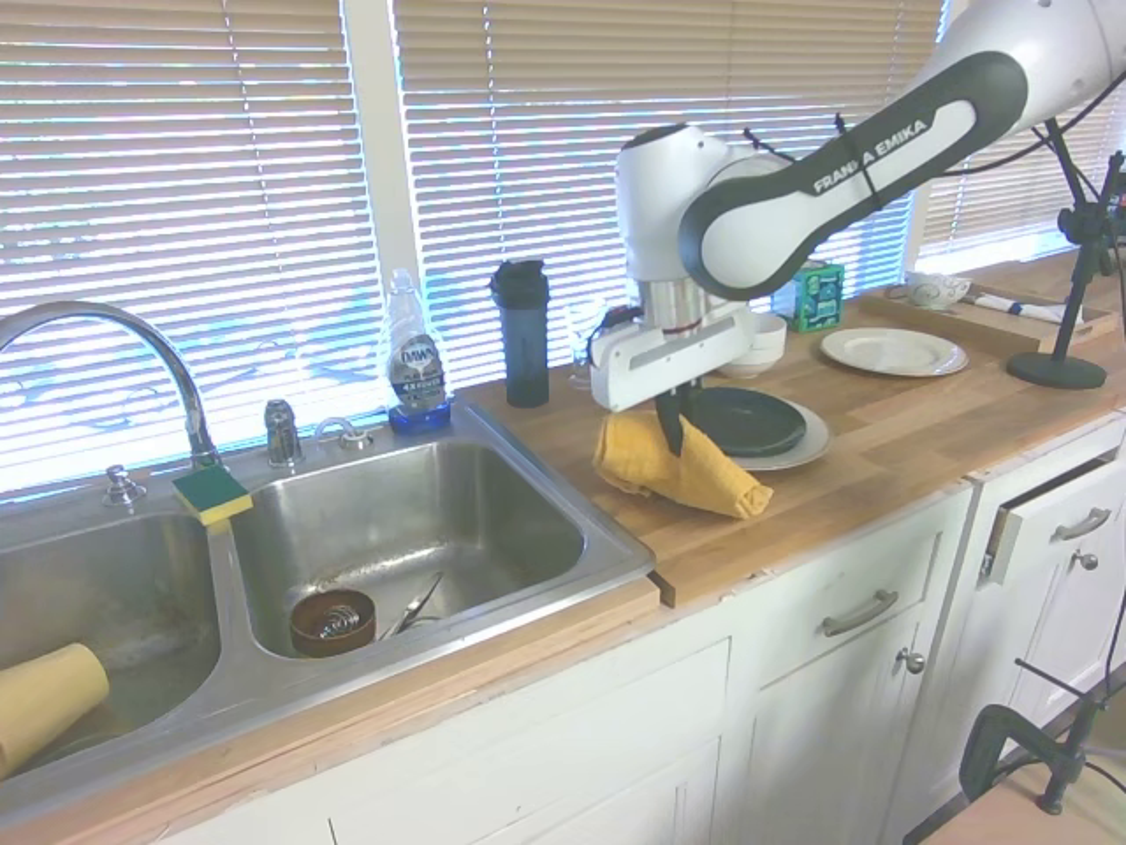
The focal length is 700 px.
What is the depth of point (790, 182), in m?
0.527
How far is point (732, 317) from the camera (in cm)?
75.9
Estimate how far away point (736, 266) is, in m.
0.555
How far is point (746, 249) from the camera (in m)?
0.546
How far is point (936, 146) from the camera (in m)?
0.498
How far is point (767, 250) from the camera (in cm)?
54.5
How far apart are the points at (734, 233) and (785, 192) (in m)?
0.047
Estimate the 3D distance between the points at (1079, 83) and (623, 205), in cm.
35.1
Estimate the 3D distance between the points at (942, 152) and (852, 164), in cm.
6.0
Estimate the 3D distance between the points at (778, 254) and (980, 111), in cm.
16.0
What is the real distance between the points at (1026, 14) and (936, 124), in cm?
9.0
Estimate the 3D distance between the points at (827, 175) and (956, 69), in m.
0.103
